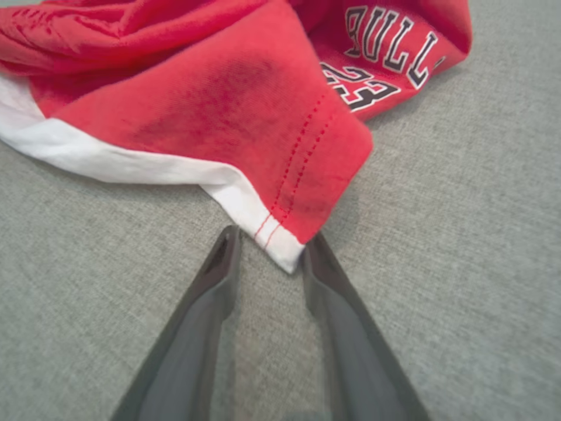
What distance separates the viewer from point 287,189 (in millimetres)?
92

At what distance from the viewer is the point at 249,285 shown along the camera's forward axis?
0.319 feet

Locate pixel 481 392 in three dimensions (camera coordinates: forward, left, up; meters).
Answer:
(0.080, -0.055, -0.049)

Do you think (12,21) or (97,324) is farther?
(12,21)

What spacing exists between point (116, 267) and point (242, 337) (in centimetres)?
5.5

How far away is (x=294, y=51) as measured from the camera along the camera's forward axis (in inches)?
3.23

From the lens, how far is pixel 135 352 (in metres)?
0.090

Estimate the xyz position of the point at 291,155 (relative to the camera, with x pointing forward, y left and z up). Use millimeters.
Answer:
(88, -3, 17)

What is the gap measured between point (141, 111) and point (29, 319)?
0.088 meters

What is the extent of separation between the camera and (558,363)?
82 mm

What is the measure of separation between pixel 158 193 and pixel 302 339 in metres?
0.081

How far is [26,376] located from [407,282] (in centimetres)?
13.2

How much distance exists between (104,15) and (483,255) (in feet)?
0.590

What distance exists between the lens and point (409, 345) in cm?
8.7

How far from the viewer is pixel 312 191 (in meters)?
0.087

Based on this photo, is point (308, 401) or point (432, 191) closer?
point (308, 401)

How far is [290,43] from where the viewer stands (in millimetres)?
83

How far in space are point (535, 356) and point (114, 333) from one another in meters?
0.128

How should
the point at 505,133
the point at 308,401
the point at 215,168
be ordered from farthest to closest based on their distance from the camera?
1. the point at 505,133
2. the point at 215,168
3. the point at 308,401

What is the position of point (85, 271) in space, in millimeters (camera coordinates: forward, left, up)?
(105, 75, -24)

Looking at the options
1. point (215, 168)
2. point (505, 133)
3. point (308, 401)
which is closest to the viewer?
point (308, 401)

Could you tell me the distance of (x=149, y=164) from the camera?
0.343ft

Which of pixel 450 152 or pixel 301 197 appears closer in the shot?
pixel 301 197
